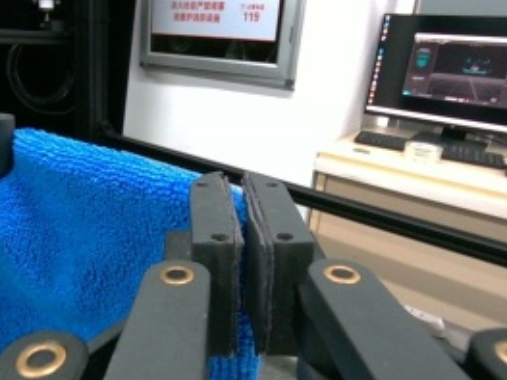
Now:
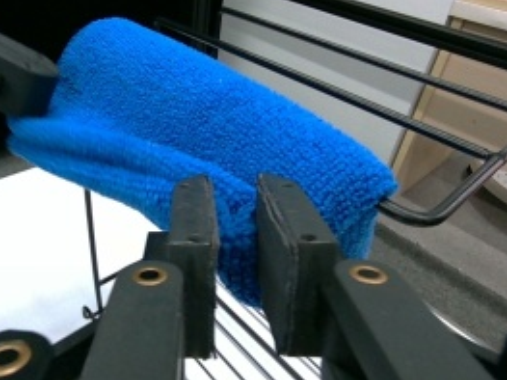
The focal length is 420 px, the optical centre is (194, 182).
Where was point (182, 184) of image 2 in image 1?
moved
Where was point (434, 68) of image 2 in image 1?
[313, 213]
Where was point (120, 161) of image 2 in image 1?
moved
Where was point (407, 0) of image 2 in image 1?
[279, 159]
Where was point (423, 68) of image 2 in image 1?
[303, 214]
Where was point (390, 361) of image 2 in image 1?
on the gripper
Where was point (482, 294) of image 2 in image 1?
out of view
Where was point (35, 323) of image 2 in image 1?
out of view
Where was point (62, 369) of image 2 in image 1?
on the gripper
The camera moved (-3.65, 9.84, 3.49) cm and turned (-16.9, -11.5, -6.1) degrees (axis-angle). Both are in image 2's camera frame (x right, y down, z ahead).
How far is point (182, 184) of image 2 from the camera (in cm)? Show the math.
Same point in image 1: it moved, so can't triangulate
Depth ≈ 11.2 cm
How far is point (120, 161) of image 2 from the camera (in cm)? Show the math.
Same point in image 1: it moved, so can't triangulate
Depth ≈ 15.4 cm
